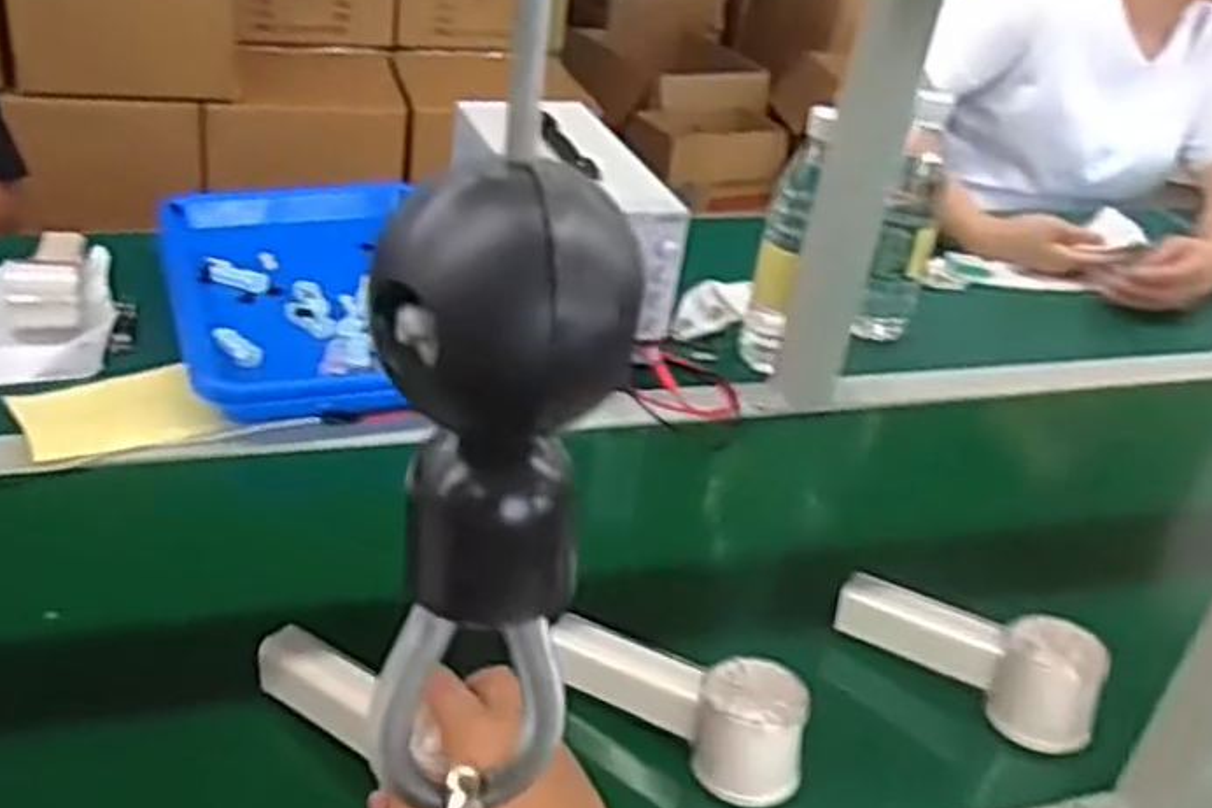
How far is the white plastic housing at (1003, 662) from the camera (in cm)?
70.7
